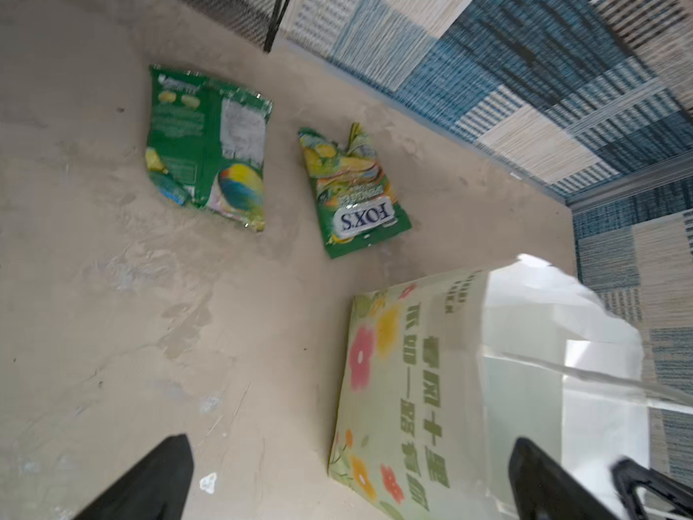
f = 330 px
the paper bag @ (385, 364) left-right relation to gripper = Right.
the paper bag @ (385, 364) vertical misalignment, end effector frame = Down 0.11 metres.
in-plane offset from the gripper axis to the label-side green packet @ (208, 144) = Left 0.15 metres, then up 0.04 metres.
